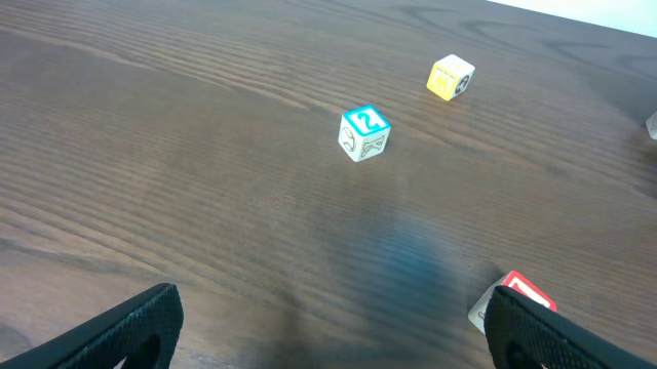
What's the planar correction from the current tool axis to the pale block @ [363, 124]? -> Roughly 0.026 metres right and 0.000 metres up.
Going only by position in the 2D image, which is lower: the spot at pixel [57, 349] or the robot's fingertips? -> The spot at pixel [57, 349] is lower in the 2D image.
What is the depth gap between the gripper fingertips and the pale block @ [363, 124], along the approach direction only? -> 0.183 metres or so.
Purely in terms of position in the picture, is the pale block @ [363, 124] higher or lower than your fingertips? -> In the picture, the pale block @ [363, 124] appears higher than the fingertips.
